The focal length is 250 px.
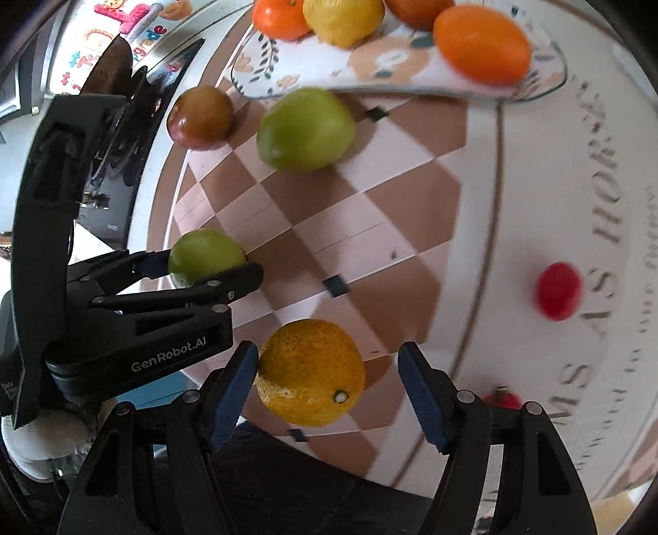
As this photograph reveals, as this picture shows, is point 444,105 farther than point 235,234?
No

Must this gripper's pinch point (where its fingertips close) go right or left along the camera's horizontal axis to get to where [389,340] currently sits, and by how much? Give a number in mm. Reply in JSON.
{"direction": "right", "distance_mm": 35}

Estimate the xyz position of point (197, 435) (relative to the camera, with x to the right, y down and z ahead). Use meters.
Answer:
(-0.036, 0.043, 0.055)

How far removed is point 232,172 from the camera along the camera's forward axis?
0.195 m

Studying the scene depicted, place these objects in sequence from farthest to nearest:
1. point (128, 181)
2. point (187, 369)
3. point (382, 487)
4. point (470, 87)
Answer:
point (128, 181) > point (187, 369) > point (382, 487) > point (470, 87)

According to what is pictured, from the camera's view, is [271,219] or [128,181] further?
[128,181]

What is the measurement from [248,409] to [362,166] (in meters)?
0.207

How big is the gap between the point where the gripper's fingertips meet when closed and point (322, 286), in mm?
45

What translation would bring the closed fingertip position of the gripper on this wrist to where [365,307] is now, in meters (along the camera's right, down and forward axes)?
(0.022, -0.020, 0.019)

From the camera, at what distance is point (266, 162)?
0.133 meters

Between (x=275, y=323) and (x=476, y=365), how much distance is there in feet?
0.439

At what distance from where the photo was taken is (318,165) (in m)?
0.128

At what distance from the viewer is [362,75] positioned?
5.36 inches

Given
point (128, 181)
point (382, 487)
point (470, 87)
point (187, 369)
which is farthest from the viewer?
point (128, 181)

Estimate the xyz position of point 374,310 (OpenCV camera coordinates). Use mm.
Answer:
(28, 18, 146)

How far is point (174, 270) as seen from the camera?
0.147 meters

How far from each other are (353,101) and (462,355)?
0.591ft

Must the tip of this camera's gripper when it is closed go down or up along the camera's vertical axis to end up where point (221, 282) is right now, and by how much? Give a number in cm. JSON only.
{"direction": "up", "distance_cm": 3.5}

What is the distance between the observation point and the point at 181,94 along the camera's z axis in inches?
5.93

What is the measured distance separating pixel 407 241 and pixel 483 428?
4.19 inches

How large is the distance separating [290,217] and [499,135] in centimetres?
15.0

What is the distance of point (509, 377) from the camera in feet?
0.363

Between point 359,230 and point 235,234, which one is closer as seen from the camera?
point 359,230

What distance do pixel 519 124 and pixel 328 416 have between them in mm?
201

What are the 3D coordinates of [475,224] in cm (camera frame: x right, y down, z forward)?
(8.2, -3.0, 12.1)

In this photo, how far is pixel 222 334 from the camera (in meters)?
0.098

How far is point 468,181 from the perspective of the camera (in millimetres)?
121
